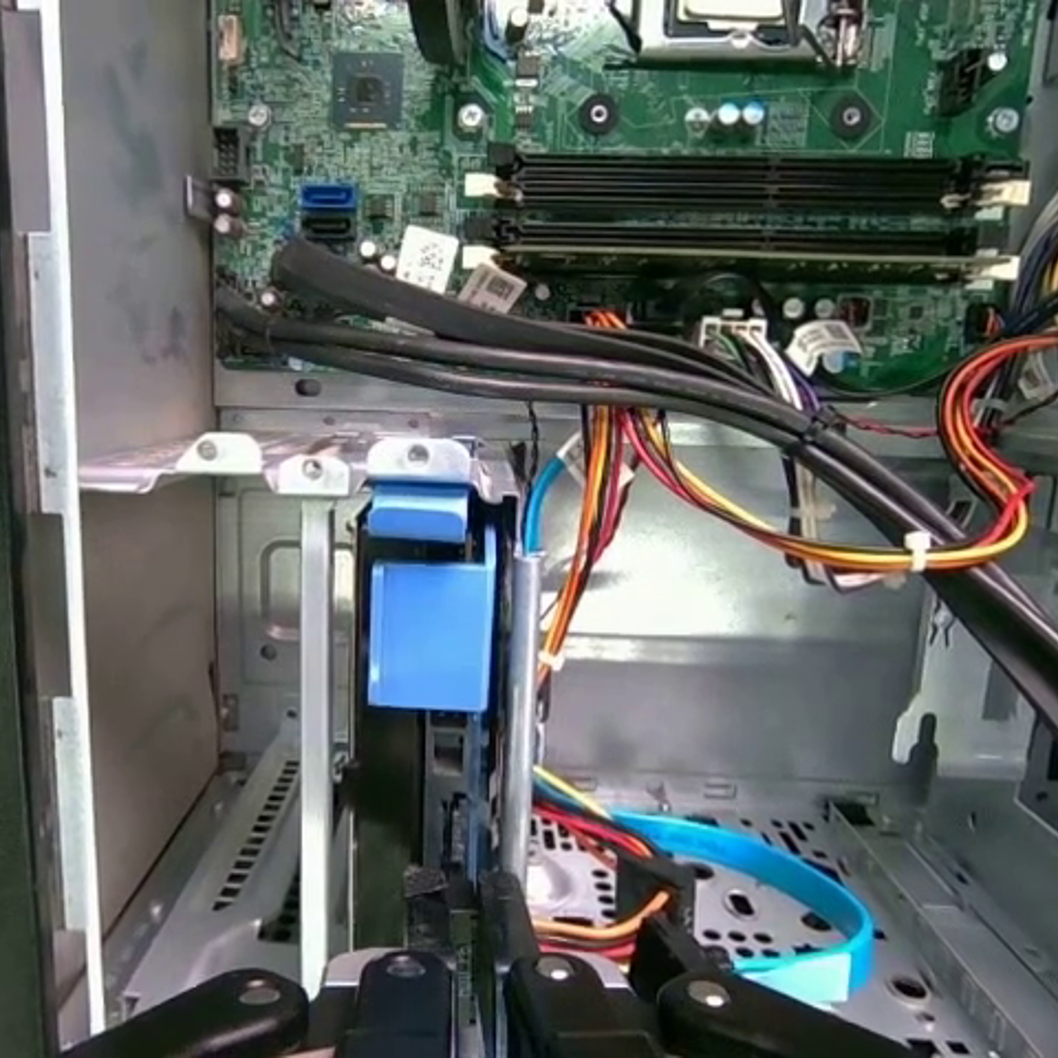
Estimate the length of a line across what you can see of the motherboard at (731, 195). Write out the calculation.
True span ≈ 23.4 cm
Edges: (219, 195), (1026, 195)
Span in pixels = 1026 - 219 = 807 px
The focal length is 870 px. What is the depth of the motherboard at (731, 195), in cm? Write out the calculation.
Distance from the camera = focal length * true span / span in pixels = 870 * 23.4 / 807 = 25.2 cm
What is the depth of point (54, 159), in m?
0.134
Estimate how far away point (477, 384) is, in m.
0.211
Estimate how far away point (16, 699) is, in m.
0.143
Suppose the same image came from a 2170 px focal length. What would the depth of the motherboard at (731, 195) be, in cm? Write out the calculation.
Distance from the camera = focal length * true span / span in pixels = 2170 * 23.4 / 807 = 62.9 cm
